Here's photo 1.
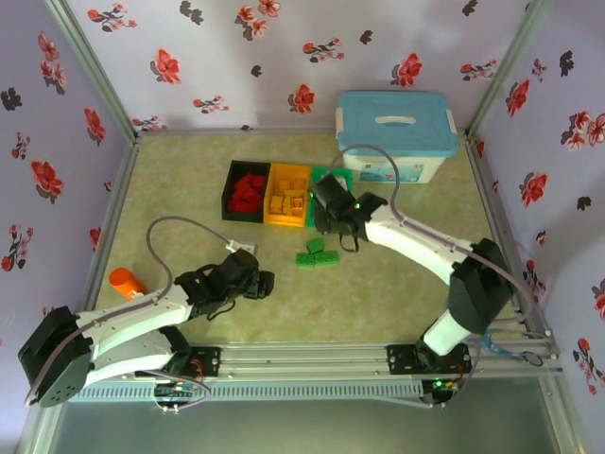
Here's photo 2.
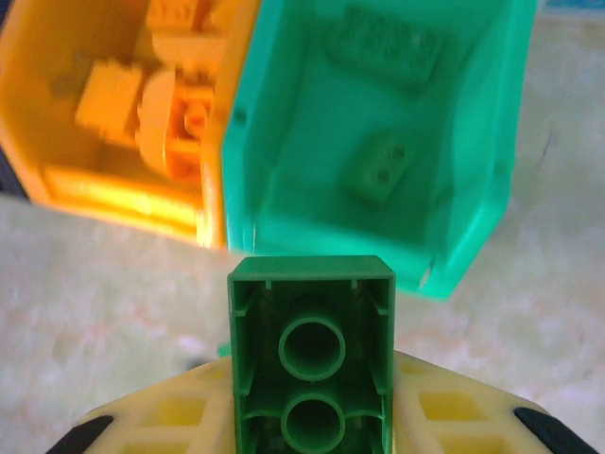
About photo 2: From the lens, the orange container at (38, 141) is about 19.7 centimeters away.
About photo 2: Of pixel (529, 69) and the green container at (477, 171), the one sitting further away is pixel (529, 69).
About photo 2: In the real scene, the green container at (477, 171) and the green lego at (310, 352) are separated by 12.2 centimeters, point to point.
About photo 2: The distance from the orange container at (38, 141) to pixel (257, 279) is 19.4 centimeters.
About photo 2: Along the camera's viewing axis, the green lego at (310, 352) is 8.0 centimeters out.
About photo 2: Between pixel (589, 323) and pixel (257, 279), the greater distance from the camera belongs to pixel (589, 323).
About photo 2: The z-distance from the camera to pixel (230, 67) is 16.6 centimeters.
